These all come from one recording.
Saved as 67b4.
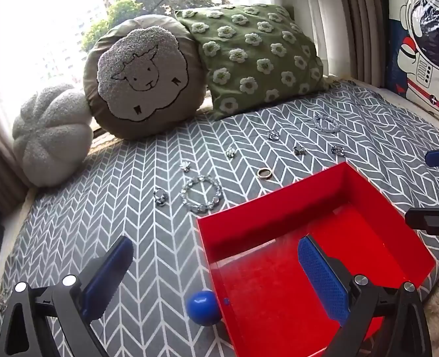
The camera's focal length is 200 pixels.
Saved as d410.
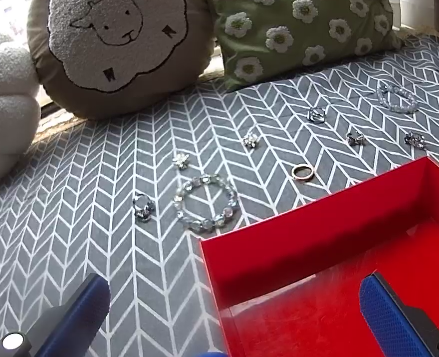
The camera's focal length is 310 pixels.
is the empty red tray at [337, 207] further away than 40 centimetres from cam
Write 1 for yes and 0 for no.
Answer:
0
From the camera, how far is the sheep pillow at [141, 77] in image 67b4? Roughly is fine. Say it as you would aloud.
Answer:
forty-two centimetres
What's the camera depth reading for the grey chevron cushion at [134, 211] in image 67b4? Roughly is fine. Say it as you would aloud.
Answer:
thirty-one centimetres
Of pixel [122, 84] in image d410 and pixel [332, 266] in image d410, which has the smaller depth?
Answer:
pixel [332, 266] in image d410
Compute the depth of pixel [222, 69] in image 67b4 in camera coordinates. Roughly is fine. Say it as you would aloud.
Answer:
forty-six centimetres
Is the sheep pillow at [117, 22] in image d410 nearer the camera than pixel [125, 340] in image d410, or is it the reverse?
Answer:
pixel [125, 340] in image d410
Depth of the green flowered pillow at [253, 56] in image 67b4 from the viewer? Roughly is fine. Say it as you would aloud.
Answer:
forty-five centimetres
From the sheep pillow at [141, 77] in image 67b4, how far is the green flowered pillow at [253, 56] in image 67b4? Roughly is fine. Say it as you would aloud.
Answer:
twenty-nine centimetres
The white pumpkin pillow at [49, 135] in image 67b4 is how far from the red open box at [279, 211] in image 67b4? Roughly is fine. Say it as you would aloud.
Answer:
fifty-six centimetres
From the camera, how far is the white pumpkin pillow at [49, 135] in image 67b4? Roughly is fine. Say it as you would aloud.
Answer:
thirty-eight centimetres
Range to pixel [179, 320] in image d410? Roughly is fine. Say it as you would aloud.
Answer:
twenty-two centimetres
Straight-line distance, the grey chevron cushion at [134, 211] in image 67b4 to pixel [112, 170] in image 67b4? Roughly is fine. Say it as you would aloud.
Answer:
seventeen centimetres
